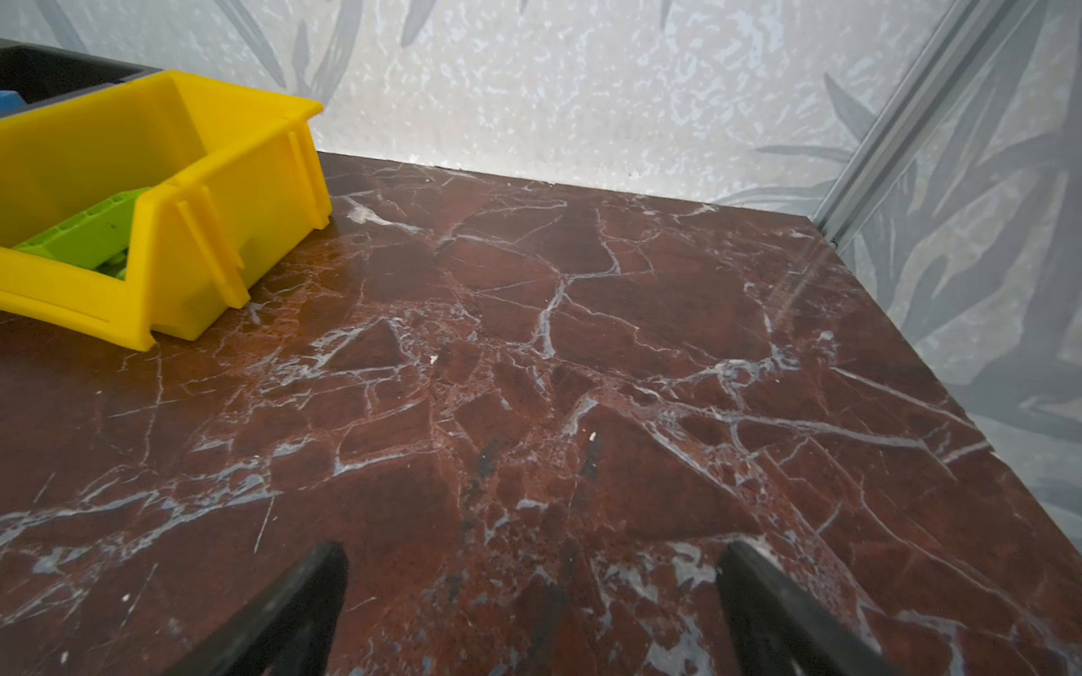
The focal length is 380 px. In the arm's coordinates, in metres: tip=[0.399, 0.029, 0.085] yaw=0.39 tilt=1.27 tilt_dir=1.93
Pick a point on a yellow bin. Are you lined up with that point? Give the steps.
Yellow bin: at (204, 139)
Where the gripper would land, going straight down: (510, 630)
Error right in the image ≈ -0.249 m
Error up in the image ≈ 0.272 m
Image right, in the arm's axes = (cos(yaw), sin(yaw)) = (cos(0.39), sin(0.39)) = (0.925, 0.380)
Image up, in the arm's axes = (-sin(yaw), cos(yaw)) = (-0.380, 0.925)
Move = error right × image right + error up × image up = -0.249 × (0.925, 0.380) + 0.272 × (-0.380, 0.925) = (-0.334, 0.157) m
Target = tip + move = (0.399, 0.029) + (-0.334, 0.157) = (0.065, 0.186) m
Length of the move = √((-0.334)² + 0.157²) = 0.369 m
Lined up (within 0.02 m)? 0.369 ≥ 0.02, so no
